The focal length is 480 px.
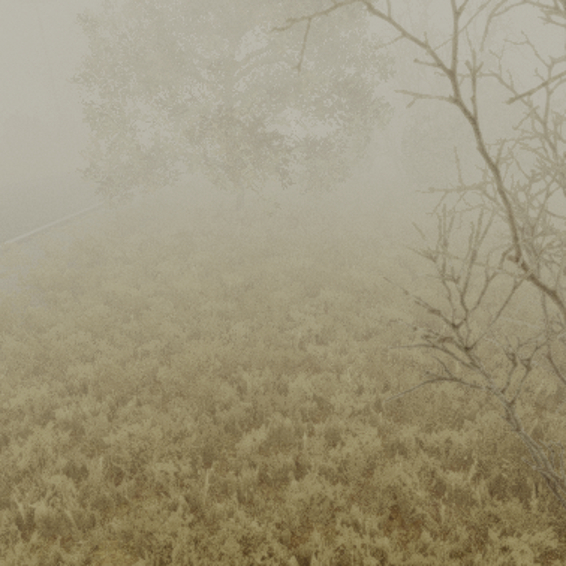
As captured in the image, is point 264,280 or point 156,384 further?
point 264,280

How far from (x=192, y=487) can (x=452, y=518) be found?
2.83 m

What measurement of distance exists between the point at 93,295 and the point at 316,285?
195 inches

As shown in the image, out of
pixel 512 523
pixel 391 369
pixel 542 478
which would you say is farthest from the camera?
pixel 391 369

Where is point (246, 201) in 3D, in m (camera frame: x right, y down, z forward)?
(-1.50, -3.36, 20.26)

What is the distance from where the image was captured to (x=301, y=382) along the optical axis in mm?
6870

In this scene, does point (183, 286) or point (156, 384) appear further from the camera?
point (183, 286)

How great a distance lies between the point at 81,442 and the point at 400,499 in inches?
161

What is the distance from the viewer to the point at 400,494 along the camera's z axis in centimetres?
488

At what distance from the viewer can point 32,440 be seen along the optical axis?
579 centimetres

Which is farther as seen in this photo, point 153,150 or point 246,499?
point 153,150

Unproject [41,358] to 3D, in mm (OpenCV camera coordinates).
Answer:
(-3674, 1168, 7349)

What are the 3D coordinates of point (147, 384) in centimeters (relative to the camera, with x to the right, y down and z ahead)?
(-211, 160, 750)

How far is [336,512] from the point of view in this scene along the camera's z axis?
15.8 feet

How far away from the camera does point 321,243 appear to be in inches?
566

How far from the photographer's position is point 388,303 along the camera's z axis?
996 centimetres

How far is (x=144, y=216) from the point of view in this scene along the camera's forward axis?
1871 cm

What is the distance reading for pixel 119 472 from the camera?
5.72 m

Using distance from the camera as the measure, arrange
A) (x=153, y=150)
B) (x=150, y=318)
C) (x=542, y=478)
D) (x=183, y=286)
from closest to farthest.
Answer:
1. (x=542, y=478)
2. (x=150, y=318)
3. (x=183, y=286)
4. (x=153, y=150)

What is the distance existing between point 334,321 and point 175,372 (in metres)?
3.57

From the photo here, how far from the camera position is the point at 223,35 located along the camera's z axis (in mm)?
18603

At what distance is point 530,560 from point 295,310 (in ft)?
19.0
